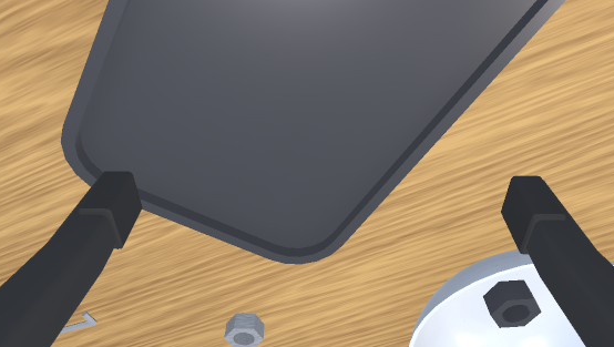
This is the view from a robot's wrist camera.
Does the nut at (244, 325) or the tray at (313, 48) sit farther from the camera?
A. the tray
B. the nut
B
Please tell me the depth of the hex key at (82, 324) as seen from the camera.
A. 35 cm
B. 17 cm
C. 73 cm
A
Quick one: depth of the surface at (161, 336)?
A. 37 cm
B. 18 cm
A
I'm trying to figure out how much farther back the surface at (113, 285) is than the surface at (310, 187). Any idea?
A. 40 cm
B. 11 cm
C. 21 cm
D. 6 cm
D
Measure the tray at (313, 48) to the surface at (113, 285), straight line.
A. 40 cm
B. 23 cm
B
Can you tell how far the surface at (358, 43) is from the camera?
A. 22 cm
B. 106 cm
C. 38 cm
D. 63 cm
A
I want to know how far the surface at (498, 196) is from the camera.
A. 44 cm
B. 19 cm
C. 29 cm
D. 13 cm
C
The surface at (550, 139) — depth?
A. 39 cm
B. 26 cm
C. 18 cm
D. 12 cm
B
